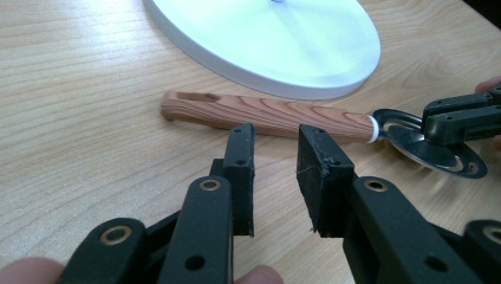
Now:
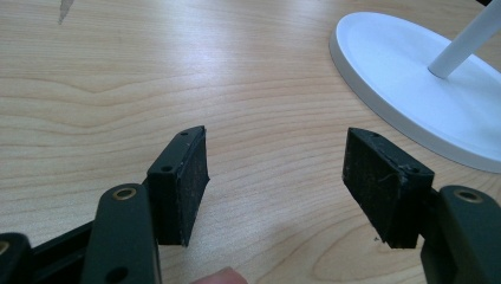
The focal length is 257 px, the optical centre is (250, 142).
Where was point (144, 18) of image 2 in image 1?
out of view
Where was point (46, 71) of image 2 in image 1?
out of view
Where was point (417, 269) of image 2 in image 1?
hidden
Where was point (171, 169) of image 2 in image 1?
on the gripper
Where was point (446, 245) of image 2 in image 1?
on the gripper
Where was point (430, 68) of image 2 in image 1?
out of view
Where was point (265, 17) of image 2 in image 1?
out of view
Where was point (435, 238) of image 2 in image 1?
on the gripper
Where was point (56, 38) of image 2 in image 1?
out of view
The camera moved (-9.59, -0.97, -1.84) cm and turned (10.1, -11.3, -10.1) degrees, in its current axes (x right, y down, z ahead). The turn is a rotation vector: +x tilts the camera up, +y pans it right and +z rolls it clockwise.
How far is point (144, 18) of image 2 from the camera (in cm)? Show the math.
Same point in image 1: out of view, so can't triangulate
Depth: about 19.2 cm
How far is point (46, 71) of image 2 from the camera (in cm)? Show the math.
Same point in image 1: out of view, so can't triangulate
Depth: about 13.9 cm
